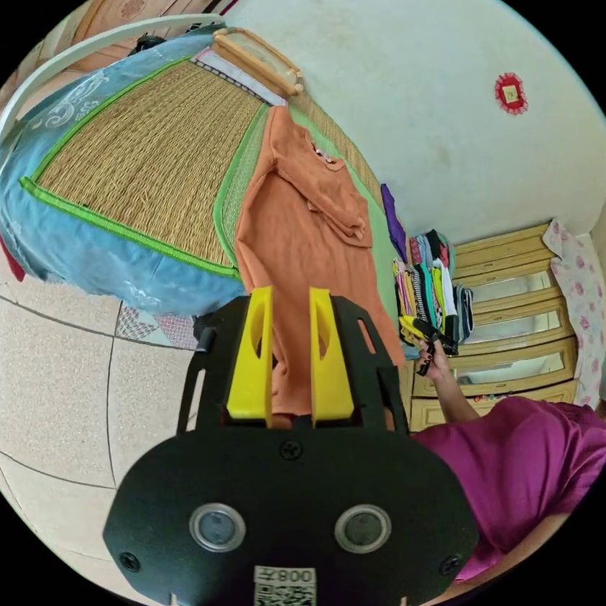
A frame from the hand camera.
Can you tell how far the spot at pixel (348,267) is from the camera?
a: 130 cm
b: 34 cm
c: 254 cm
d: 67 cm

d

Can you tell how far the spot at pixel (252,159) is from the camera?
a: 71 cm
b: 41 cm

b

Can you tell how far the spot at pixel (139,254) is from the camera?
a: 24 cm
b: 12 cm

a

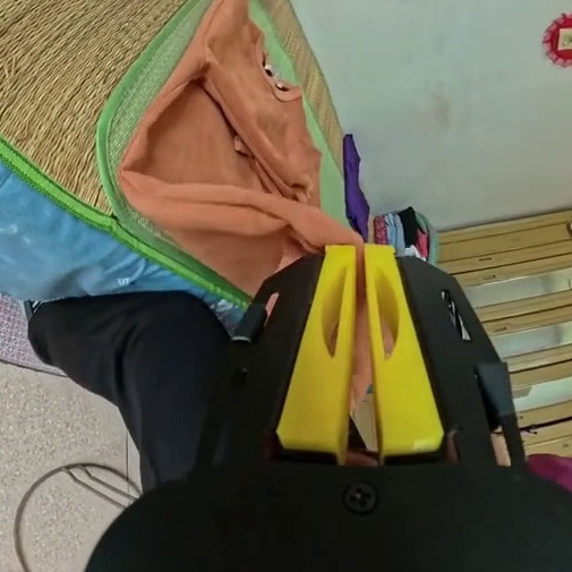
Can you tell how far the spot at pixel (519,359) is from the camera?
a: 105 cm
b: 57 cm
c: 192 cm

c

Can you tell how far the spot at pixel (556,128) is from the camera?
a: 63 cm
b: 127 cm

b

Can you tell how far the spot at pixel (512,147) is from the camera?
a: 63 cm
b: 150 cm
c: 98 cm
d: 41 cm

b

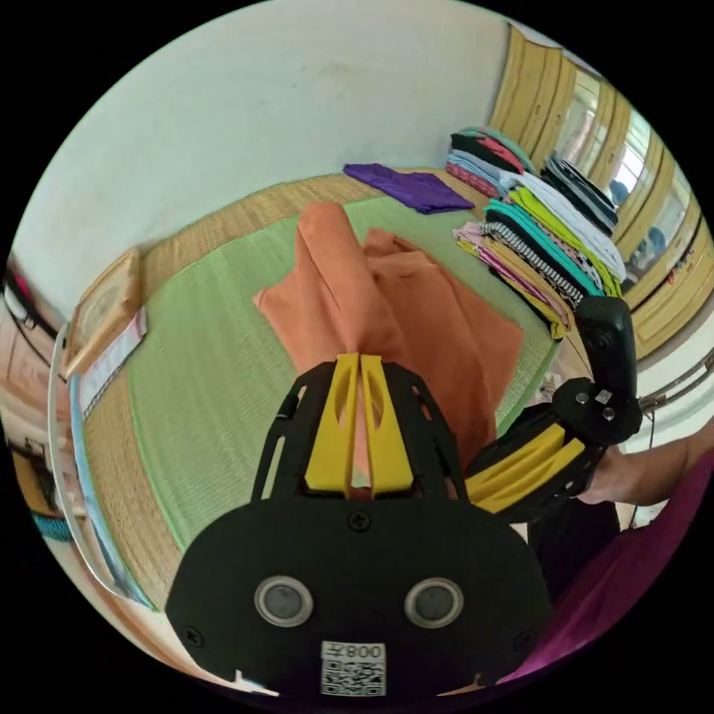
Can you tell how far the spot at pixel (221,198) is from the camera?
a: 254 cm
b: 59 cm
c: 122 cm
d: 28 cm

b

Can you tell how far the spot at pixel (207,259) is from the camera?
a: 89 cm
b: 49 cm

b

Can you tell how far the spot at pixel (457,277) is from the camera?
a: 54 cm
b: 29 cm

a

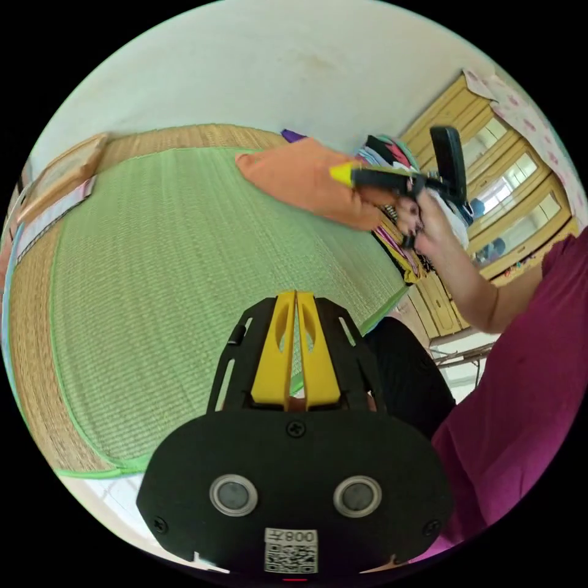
Can you tell how far the spot at pixel (149,317) is from the camera?
a: 31 cm
b: 22 cm

b

Can you tell how far the spot at pixel (391,215) is from the camera?
a: 35 cm
b: 58 cm

b

Can you tell how far the spot at pixel (228,171) is from the camera?
a: 27 cm
b: 123 cm
c: 74 cm
d: 45 cm

d

